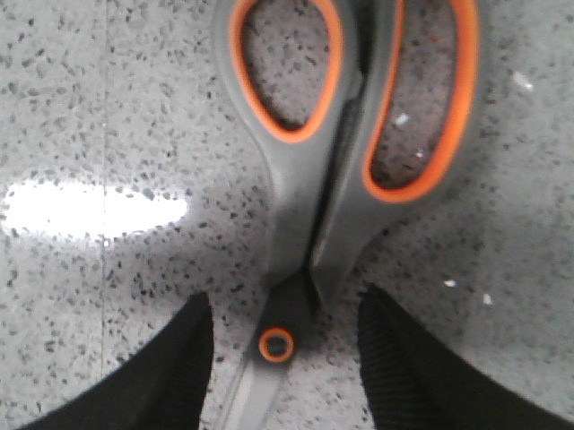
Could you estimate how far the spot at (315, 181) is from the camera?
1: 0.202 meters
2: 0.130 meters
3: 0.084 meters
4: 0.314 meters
2
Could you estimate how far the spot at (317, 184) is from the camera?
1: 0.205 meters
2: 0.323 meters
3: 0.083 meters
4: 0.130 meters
4
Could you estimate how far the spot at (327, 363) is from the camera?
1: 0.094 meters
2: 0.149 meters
2
